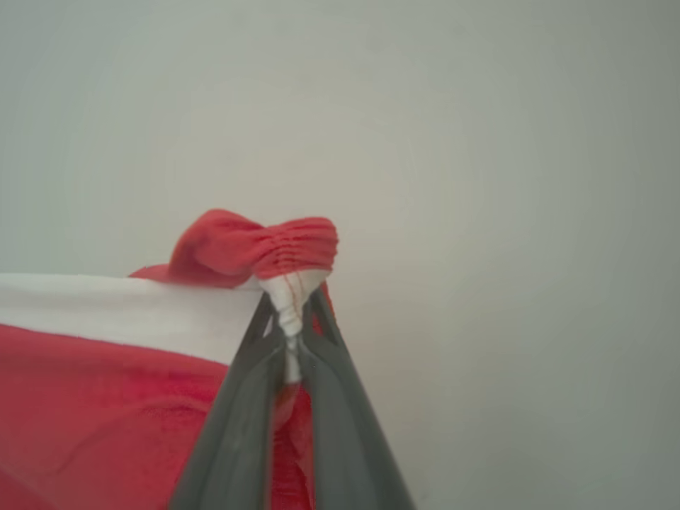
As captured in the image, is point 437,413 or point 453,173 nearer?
point 453,173

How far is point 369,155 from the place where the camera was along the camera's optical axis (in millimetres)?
392

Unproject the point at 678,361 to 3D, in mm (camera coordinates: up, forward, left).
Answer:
(-73, 244, -232)

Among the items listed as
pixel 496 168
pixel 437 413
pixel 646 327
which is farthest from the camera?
pixel 437 413

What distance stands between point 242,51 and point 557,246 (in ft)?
1.220

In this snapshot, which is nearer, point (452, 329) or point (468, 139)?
point (468, 139)

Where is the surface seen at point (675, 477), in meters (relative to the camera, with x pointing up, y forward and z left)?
(-0.173, 0.265, -0.263)

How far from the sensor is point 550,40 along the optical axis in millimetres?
309

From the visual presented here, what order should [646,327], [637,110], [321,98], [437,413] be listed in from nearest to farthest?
[646,327] → [637,110] → [321,98] → [437,413]

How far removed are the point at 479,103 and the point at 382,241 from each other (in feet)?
0.540

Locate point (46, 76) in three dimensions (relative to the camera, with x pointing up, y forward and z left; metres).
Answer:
(0.228, 0.409, 0.370)

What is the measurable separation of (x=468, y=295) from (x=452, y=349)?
0.229 ft

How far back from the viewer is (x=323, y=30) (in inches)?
14.53

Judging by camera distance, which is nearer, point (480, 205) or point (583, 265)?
point (583, 265)

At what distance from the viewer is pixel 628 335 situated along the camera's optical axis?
0.250 m

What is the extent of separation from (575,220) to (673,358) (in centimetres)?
11.9

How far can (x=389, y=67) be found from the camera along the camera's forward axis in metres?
0.361

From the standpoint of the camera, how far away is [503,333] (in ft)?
1.233

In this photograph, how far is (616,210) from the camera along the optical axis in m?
0.232

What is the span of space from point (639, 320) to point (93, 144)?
1.881ft

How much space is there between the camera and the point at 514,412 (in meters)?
0.396

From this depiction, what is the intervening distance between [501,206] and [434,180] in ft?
0.230

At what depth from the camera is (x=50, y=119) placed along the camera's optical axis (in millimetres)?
421
